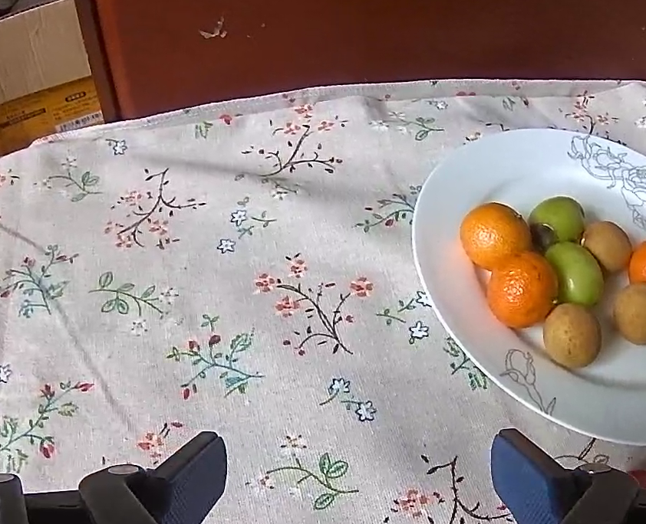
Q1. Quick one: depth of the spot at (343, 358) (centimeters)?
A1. 24.4 centimeters

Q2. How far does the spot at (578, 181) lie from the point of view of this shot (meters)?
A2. 0.314 meters

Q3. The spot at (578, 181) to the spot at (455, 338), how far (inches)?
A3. 5.9 inches

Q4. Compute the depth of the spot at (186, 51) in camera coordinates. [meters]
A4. 0.304 meters

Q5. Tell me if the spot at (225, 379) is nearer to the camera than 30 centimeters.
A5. Yes

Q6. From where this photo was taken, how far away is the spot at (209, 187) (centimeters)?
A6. 30.9 centimeters

